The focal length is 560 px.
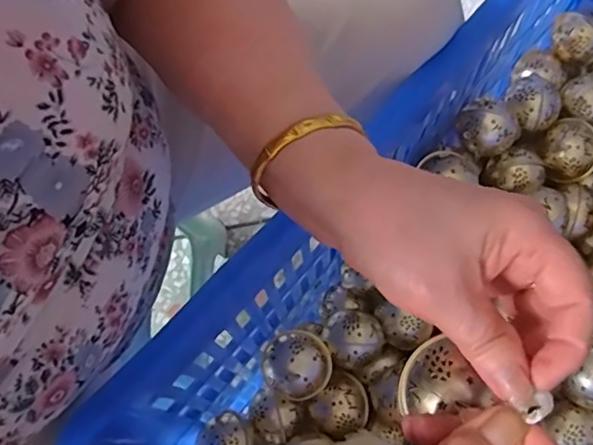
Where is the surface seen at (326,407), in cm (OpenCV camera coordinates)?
(2.8, 16.4, 49.4)

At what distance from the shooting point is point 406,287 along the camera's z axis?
216 mm

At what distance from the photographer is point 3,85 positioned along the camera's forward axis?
0.18 meters

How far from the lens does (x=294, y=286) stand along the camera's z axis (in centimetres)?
44.9

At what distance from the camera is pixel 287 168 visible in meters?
0.24

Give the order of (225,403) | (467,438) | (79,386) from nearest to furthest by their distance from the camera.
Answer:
(467,438) < (79,386) < (225,403)

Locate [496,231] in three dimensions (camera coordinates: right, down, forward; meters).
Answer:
(0.076, 0.003, 0.209)

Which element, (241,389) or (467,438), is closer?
(467,438)

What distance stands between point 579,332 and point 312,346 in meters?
0.31

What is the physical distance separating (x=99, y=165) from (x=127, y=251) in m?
0.08

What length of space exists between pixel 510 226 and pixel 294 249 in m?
0.20

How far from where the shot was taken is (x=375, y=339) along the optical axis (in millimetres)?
490

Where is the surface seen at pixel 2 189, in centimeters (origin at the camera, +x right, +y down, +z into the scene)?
(-9.5, -1.1, 19.0)

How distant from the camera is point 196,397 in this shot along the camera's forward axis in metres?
0.43

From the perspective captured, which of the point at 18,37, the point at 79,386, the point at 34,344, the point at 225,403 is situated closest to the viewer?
the point at 18,37

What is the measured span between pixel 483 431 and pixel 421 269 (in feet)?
0.21

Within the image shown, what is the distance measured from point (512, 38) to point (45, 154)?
1.446 ft

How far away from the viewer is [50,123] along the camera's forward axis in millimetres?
194

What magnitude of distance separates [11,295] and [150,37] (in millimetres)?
132

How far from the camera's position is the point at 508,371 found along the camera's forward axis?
0.21m

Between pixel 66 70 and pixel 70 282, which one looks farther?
pixel 70 282

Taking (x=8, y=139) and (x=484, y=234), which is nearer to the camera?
(x=8, y=139)

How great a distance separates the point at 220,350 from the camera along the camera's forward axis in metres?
0.40
